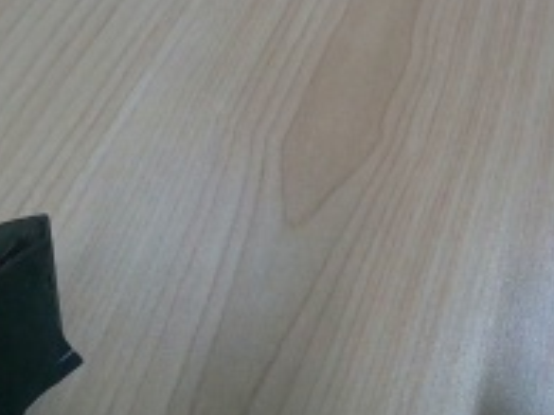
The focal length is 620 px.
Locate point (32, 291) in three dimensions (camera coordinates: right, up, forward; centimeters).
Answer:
(-3.2, -1.1, 8.0)

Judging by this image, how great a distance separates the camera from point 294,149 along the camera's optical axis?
153mm

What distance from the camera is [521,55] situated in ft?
0.544

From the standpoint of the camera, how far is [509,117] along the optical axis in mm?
154

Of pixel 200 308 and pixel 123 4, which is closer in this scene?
pixel 200 308

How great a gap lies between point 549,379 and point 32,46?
159mm

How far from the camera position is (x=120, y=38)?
17.9cm

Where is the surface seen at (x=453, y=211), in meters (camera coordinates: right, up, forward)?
(0.040, -0.001, 0.140)

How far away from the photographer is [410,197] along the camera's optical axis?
0.467 ft

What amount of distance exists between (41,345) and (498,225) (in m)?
0.099

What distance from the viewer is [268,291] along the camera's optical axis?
0.131 metres

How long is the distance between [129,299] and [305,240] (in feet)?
0.133

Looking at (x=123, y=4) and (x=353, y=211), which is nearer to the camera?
(x=353, y=211)

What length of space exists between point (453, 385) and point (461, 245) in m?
0.032

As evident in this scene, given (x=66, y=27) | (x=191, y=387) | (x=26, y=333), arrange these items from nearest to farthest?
(x=26, y=333)
(x=191, y=387)
(x=66, y=27)

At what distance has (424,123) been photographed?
0.154 m

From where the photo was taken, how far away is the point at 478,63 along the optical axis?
0.165 m

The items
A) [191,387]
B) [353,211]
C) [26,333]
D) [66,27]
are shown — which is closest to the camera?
[26,333]

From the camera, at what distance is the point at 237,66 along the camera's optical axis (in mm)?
170

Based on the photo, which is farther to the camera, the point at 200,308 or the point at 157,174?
the point at 157,174

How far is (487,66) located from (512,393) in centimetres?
8.8

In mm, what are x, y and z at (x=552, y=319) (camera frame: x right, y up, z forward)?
(56, -23, 124)
